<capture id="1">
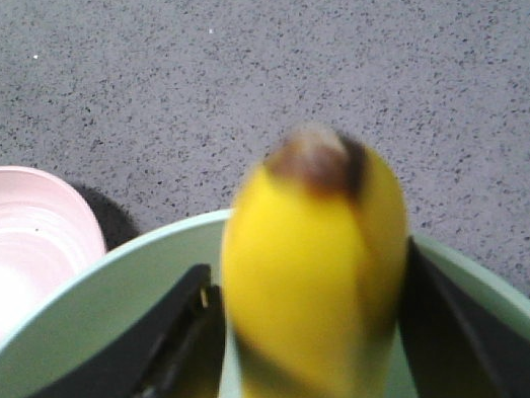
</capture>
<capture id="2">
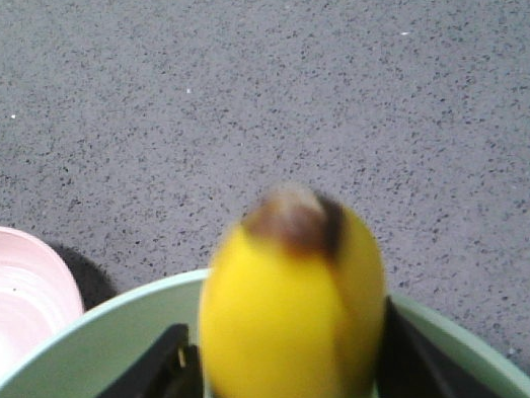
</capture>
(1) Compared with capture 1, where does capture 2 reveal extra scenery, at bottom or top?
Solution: Top
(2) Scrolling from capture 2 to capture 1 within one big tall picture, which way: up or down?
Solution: Down
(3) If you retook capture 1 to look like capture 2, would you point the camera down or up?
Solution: Up
